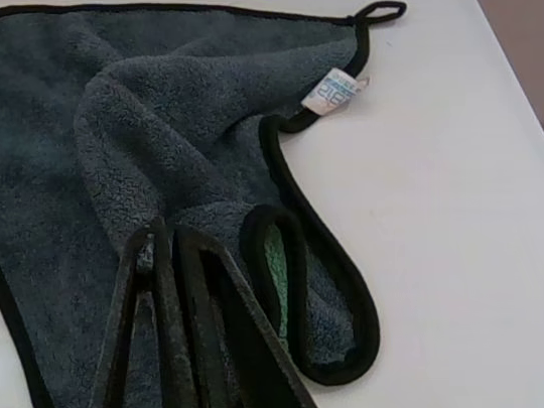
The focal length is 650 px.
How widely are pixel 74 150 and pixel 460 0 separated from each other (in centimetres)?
24.9

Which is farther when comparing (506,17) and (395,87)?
(506,17)

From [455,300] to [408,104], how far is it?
0.12 metres

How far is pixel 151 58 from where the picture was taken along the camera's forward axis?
31.3 cm

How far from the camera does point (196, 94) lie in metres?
0.32

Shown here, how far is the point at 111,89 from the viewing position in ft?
0.95

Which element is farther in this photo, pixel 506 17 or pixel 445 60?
pixel 506 17

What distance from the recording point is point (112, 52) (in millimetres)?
346

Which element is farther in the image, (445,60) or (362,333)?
(445,60)

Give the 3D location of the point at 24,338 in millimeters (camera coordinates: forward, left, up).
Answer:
(260, 105, -57)

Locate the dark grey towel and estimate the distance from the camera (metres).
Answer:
(107, 134), 0.284 metres

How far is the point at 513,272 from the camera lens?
12.60 inches

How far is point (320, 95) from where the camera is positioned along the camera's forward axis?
0.35 metres

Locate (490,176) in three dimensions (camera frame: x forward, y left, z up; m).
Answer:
(0.350, -0.103, 0.012)

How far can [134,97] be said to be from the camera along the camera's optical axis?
0.30 meters

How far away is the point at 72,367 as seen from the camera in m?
0.26

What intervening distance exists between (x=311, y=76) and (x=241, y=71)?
0.04 meters

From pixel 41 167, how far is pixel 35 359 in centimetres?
9.9
